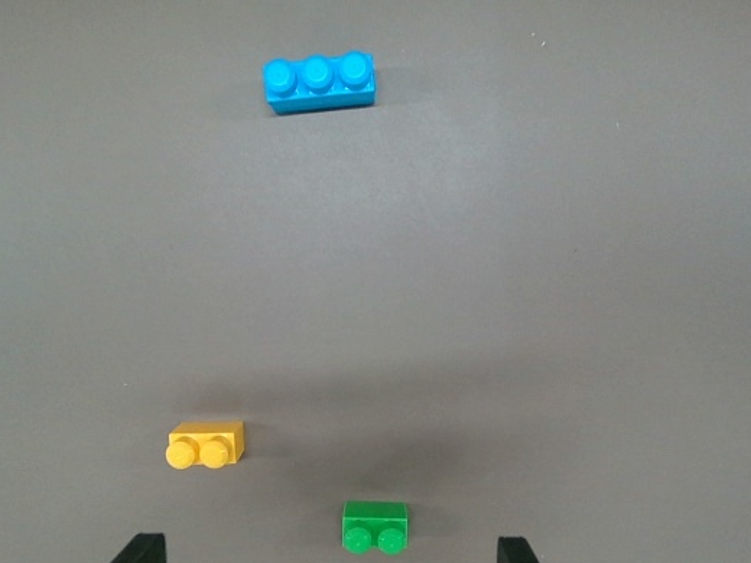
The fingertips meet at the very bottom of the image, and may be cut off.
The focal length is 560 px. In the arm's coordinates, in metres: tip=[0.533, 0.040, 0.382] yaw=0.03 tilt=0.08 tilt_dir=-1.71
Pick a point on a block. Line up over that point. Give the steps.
Block: pixel (315, 84)
Going straight down, the gripper lands at: (365, 333)
Gap right in the image ≈ -0.036 m
Gap up in the image ≈ 0.220 m
Image right, in the arm's axes = (cos(yaw), sin(yaw)) = (cos(0.03), sin(0.03)) = (1.000, 0.030)
Image up, in the arm's axes = (-sin(yaw), cos(yaw)) = (-0.030, 1.000)
Move = gap right × image right + gap up × image up = -0.036 × (1.000, 0.030) + 0.220 × (-0.030, 1.000) = (-0.043, 0.219) m
Target = tip + move = (0.533, 0.040) + (-0.043, 0.219) = (0.490, 0.259) m
Distance to move = √((-0.043)² + 0.219²) = 0.223 m
Already lined up (within 0.02 m)? 0.223 ≥ 0.02, so no
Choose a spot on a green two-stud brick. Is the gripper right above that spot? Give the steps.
Green two-stud brick: pixel (373, 524)
Going straight down, the gripper lands at: (365, 333)
Gap right in the image ≈ 0.006 m
Gap up in the image ≈ -0.178 m
Image right, in the arm's axes = (cos(yaw), sin(yaw)) = (cos(0.03), sin(0.03)) = (1.000, 0.030)
Image up, in the arm's axes = (-sin(yaw), cos(yaw)) = (-0.030, 1.000)
Move = gap right × image right + gap up × image up = 0.006 × (1.000, 0.030) + (-0.178) × (-0.030, 1.000) = (0.011, -0.178) m
Target = tip + move = (0.533, 0.040) + (0.011, -0.178) = (0.544, -0.138) m
Distance to move = √(0.011² + (-0.178)²) = 0.178 m
Lined up (within 0.02 m)? 0.178 ≥ 0.02, so no
